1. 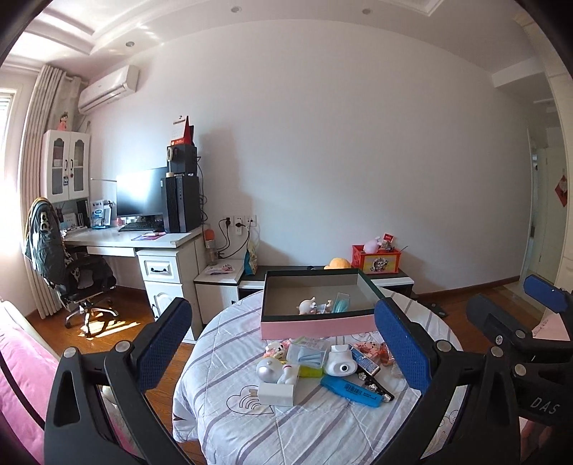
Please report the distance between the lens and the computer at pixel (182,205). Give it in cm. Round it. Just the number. 127
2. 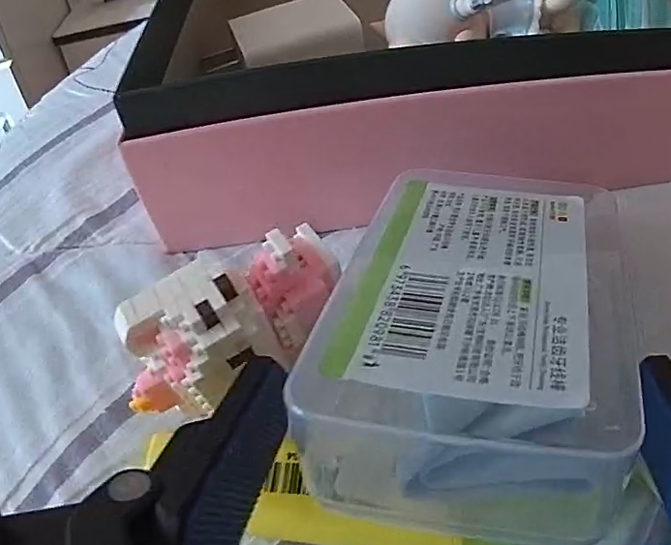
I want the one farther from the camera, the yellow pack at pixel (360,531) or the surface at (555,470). yellow pack at pixel (360,531)
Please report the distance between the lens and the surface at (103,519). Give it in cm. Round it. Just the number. 7
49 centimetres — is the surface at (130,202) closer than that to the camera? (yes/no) yes
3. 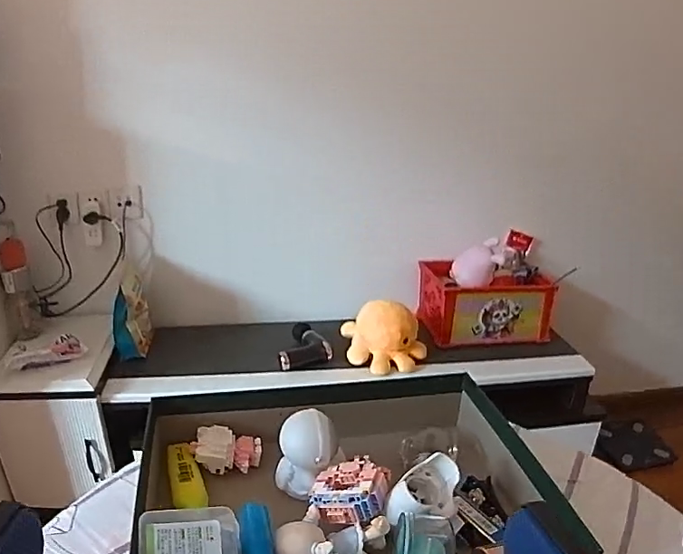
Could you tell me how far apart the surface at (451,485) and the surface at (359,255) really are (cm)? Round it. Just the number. 114
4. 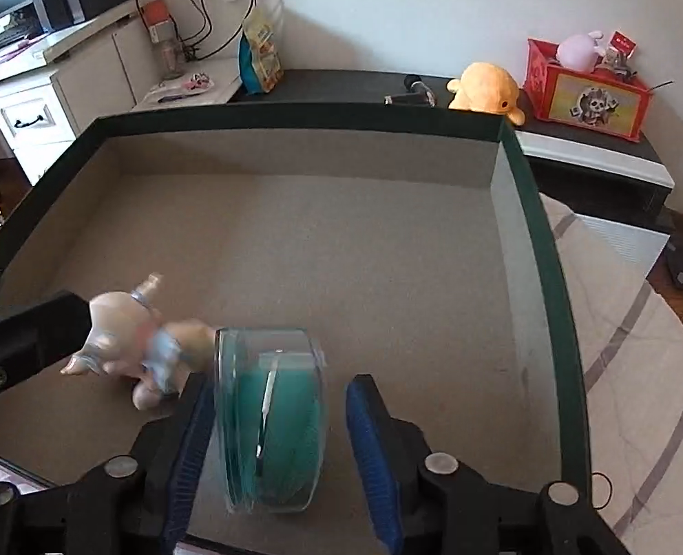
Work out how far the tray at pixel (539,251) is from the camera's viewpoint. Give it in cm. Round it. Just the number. 17
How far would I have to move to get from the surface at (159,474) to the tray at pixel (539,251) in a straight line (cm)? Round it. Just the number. 16
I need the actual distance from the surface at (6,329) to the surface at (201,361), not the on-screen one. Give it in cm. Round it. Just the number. 9
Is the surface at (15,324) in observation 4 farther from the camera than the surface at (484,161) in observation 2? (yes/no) no
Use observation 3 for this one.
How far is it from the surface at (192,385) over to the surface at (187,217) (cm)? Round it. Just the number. 46
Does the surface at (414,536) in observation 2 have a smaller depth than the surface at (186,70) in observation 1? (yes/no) yes
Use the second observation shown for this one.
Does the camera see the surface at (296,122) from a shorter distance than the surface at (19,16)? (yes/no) yes
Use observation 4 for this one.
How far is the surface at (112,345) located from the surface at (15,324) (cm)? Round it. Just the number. 7
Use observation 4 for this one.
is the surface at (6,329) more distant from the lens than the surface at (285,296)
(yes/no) no
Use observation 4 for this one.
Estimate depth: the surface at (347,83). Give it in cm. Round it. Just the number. 108
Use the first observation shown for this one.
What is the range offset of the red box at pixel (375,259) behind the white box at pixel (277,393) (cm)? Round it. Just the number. 118
